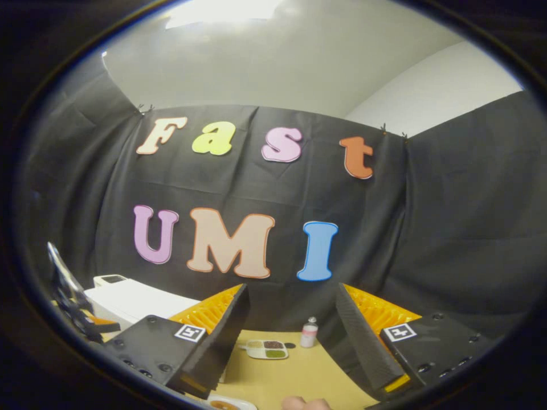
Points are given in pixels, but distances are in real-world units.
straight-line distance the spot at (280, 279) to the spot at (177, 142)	94 centimeters.
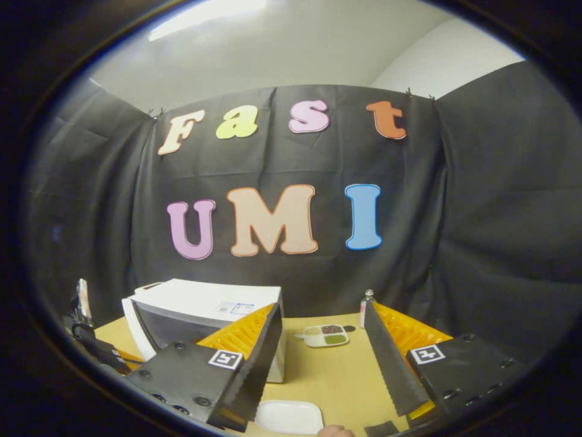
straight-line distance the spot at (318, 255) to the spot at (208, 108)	108 centimeters.
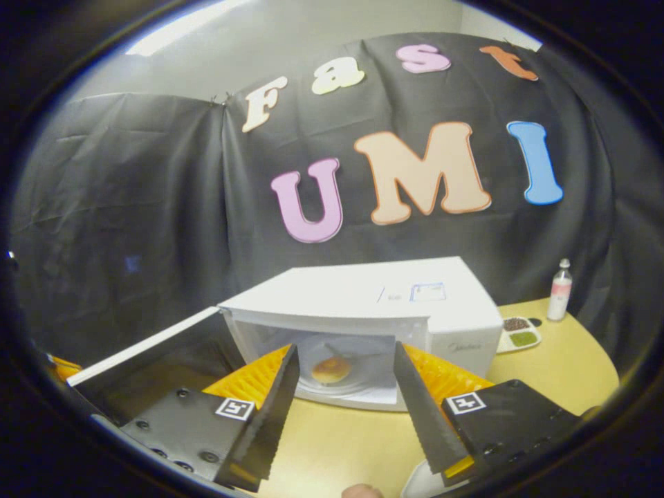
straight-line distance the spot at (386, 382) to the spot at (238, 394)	33 centimeters.
